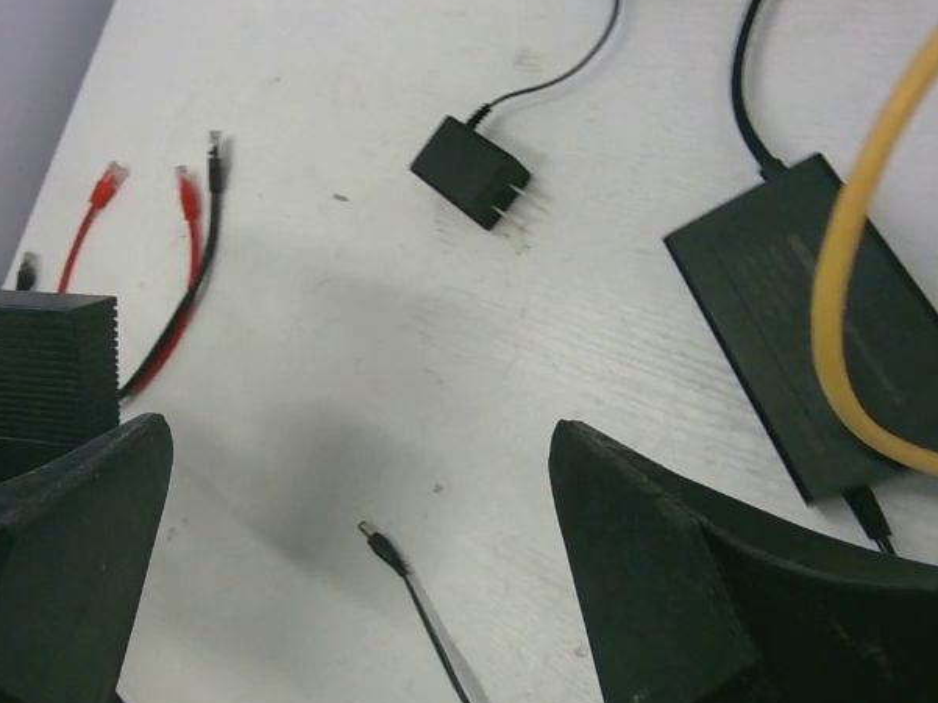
1. Measure the sideways offset of the plug at [472, 171] from the jaws.
Right 5.1 cm.
2. Quick check: fingertips to the plug at [472, 171], along the approach axis, how far?
19.2 cm.
